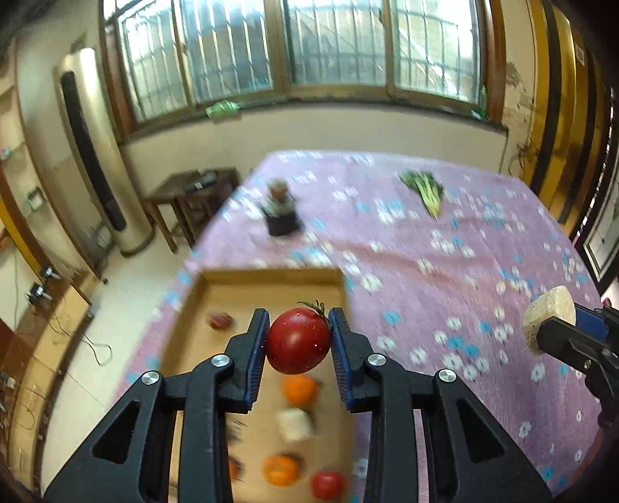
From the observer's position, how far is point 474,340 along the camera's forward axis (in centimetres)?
23.4

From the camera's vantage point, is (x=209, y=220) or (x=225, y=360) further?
(x=209, y=220)

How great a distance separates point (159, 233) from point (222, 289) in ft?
6.078

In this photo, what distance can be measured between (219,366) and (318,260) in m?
0.300

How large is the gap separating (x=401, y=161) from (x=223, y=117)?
1124 mm

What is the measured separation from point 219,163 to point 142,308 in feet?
3.541

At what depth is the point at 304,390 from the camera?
20.4 cm

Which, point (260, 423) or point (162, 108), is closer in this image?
point (260, 423)

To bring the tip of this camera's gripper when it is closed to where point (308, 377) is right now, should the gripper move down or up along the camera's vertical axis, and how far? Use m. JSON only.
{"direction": "down", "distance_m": 0.090}

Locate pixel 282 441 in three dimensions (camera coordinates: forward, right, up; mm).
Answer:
(182, -15, -186)

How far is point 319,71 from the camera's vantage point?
3.739 ft

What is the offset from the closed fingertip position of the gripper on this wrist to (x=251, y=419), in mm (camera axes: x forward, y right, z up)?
(70, -48, -136)

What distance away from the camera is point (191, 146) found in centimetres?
139.2

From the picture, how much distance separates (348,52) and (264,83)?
1.885 feet

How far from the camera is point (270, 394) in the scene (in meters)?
0.222

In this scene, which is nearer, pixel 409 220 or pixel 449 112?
pixel 409 220

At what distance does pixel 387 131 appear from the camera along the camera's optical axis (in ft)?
3.726

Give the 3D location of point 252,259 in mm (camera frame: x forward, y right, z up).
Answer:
(384, -73, -9)

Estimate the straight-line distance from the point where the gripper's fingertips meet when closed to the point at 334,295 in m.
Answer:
0.193

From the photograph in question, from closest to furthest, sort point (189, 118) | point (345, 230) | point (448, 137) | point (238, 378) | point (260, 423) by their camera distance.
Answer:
point (238, 378) → point (260, 423) → point (345, 230) → point (448, 137) → point (189, 118)

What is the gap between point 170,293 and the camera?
1.111 ft

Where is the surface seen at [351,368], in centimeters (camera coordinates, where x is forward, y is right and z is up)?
(7.6, 1.9, -4.1)

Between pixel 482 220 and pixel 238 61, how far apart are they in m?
1.624

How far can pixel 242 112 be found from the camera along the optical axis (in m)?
1.201

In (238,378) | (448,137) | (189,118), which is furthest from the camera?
(189,118)

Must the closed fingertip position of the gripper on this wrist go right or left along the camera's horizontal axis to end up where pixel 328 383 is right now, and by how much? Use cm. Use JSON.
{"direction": "right", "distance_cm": 3.3}

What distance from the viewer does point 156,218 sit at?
140.6 cm
